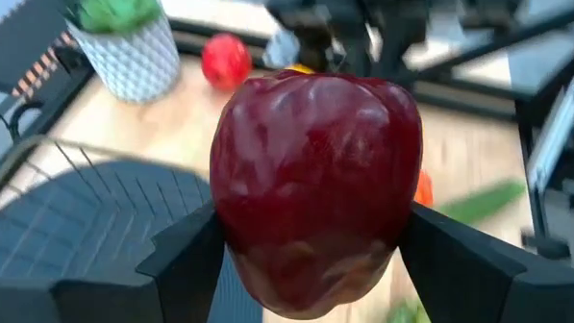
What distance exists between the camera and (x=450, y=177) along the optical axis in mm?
461

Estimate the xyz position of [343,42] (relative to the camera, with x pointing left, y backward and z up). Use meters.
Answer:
(-0.044, -0.243, 0.093)

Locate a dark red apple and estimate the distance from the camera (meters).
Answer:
(316, 187), 0.076 meters

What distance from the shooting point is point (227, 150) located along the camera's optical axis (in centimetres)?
8.5

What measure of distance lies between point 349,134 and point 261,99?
0.024 meters

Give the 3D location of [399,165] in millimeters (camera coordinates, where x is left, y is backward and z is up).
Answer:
(-29, -80, -1)

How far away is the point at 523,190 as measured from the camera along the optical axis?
0.424 meters

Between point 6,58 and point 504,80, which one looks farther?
point 6,58

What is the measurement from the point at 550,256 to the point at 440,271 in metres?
0.454

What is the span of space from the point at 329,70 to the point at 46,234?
0.474 metres

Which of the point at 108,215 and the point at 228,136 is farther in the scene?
the point at 108,215

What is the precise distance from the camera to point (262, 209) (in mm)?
80

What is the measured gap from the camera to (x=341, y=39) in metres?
0.243

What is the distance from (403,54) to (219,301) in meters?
0.324

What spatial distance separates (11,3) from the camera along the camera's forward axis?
1903 mm

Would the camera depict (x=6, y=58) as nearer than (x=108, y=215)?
No

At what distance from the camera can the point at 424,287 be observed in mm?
88

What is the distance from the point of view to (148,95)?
19.61 inches
